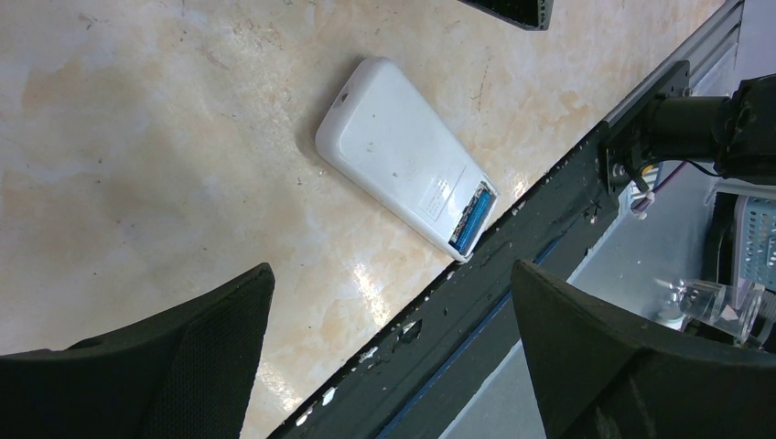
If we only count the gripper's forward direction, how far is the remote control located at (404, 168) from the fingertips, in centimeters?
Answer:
6.4 cm
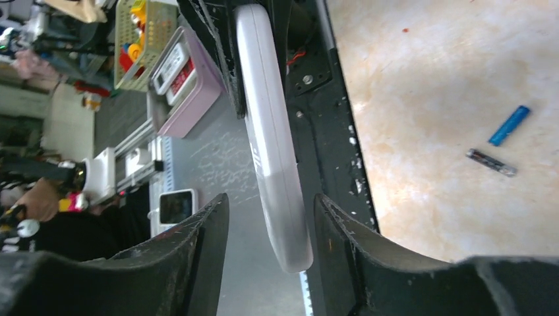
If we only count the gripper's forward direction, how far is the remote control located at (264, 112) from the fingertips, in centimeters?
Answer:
1.9 cm
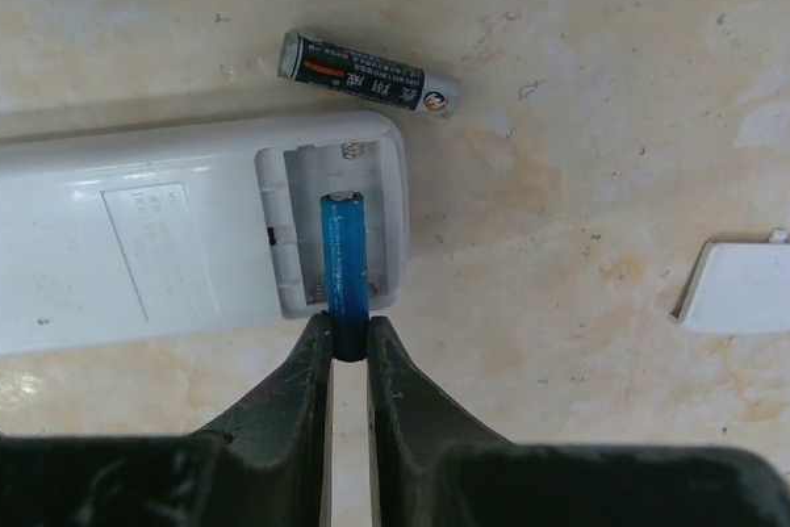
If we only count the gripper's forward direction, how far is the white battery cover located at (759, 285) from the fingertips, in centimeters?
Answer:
2.8 cm
